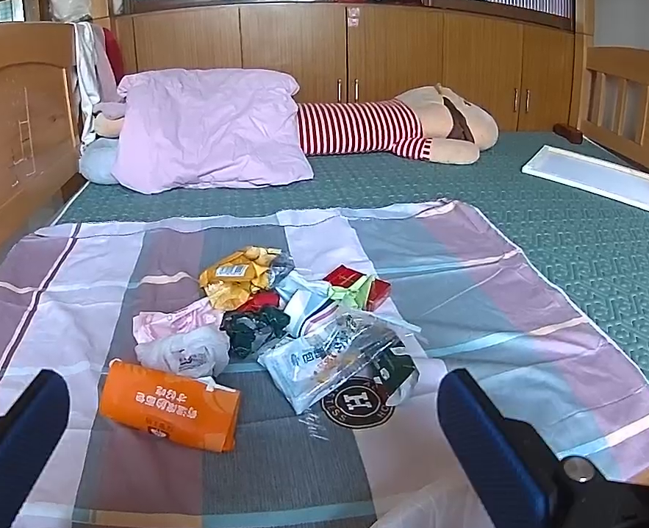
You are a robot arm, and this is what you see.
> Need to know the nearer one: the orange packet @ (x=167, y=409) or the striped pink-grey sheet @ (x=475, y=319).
orange packet
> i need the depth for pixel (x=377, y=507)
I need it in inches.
14.3
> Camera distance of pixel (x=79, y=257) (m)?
0.726
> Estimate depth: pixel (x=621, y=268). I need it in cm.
75.1
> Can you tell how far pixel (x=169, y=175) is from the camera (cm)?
100.2
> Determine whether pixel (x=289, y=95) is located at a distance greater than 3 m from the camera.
No.
